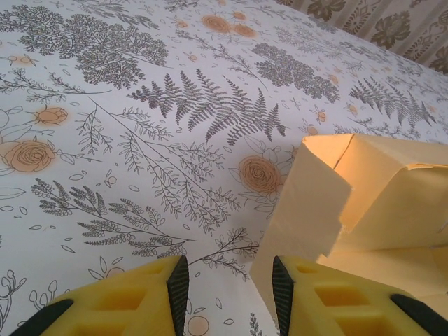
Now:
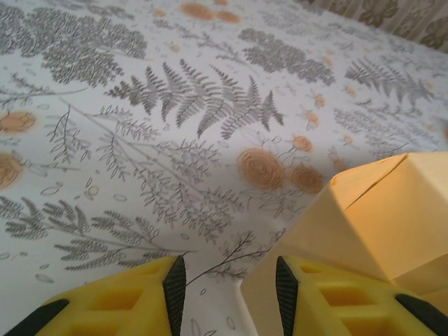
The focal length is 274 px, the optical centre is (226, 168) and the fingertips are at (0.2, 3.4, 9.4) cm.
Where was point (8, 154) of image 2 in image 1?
[44, 143]
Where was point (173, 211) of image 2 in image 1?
[178, 204]
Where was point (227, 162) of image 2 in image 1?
[230, 165]
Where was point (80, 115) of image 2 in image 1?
[105, 114]
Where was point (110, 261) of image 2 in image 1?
[122, 240]
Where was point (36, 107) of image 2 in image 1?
[69, 104]
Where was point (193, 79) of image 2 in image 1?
[207, 88]
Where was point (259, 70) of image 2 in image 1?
[268, 83]
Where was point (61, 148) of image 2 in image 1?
[88, 141]
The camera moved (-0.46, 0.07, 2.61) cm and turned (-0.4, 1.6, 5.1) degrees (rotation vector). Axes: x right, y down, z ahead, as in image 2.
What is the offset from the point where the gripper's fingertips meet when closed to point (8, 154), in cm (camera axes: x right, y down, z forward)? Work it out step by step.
Same point in image 1: (44, 143)
Lens distortion: small
Corrected for the turn = (44, 143) rotated by (0.4, -1.6, -5.1) degrees = (31, 158)
Parallax in x = 31 - 8 = 23 px
Pixels from centre = 31 - 226 = -195 px
Depth = (focal length × move right - pixels from centre × move ahead) / parallax = (274 × (-0.46) - (-195) × 2.61) / 23 = (-126.04 - (-508.95)) / 23 = 382.91 / 23 = 16.6 cm
Right of the camera ≈ -13.4 cm
Down from the camera ≈ -0.9 cm
Offset = (right, down, depth) - fingertips = (-13.4, -0.9, 16.6) - (0.2, 3.4, 9.4) = (-13.6, -4.3, 7.2) cm
Between the fingers? no
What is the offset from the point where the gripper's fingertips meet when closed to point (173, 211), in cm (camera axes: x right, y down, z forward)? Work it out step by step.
Same point in image 1: (178, 204)
Lens distortion: small
Corrected for the turn = (178, 204) rotated by (0.4, -1.6, -5.1) degrees = (173, 207)
Parallax in y = 207 - 211 = -4 px, too small to triangulate
Depth by eye ≈ 17.6 cm
Right of the camera = (x - centre x) × depth / focal length = (173 - 226) × 17.6 / 274 = -3.4 cm
Down from the camera = (y - centre y) × depth / focal length = (211 - 168) × 17.6 / 274 = 2.8 cm
Offset = (right, down, depth) - fingertips = (-3.4, 2.8, 17.6) - (0.2, 3.4, 9.4) = (-3.6, -0.6, 8.2) cm
Between the fingers? no
